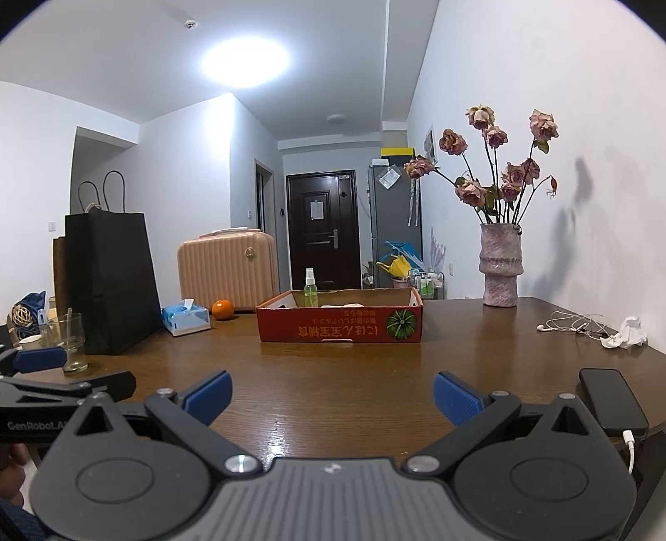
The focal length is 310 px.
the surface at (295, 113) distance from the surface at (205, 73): 155 centimeters
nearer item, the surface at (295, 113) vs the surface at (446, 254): the surface at (446, 254)
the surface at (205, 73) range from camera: 222 centimeters
